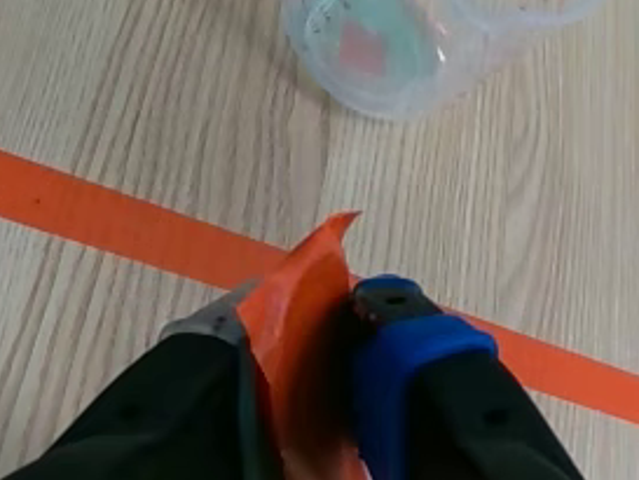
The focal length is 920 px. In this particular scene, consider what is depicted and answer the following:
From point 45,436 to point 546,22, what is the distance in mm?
183

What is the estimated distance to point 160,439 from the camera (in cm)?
8.5

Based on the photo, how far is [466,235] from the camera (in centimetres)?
34.0

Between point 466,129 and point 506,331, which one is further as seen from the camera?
point 466,129

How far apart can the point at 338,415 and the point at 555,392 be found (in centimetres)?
22.6

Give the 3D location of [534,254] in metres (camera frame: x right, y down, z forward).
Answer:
(0.084, 0.005, 0.351)

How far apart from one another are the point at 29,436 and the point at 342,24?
0.520 feet

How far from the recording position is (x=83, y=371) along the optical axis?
265mm

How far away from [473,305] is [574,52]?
141 millimetres

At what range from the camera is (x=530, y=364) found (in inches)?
13.03

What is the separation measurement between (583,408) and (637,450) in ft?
0.095

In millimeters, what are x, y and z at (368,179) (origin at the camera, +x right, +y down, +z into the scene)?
(18, -21, 330)

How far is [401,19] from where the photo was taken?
28.1 cm

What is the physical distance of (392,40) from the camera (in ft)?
0.964

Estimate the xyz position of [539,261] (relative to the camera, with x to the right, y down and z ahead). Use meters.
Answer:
(0.086, 0.008, 0.351)

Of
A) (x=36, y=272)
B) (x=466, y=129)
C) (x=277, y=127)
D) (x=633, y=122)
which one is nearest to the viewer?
(x=36, y=272)

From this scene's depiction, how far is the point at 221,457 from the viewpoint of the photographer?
3.87 inches

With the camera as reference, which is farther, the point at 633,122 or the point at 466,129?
the point at 633,122

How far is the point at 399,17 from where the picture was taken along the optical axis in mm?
281

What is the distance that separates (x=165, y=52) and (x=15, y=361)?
0.114 metres

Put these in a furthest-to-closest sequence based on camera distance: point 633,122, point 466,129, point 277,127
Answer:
point 633,122 → point 466,129 → point 277,127

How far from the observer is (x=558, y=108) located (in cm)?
38.5
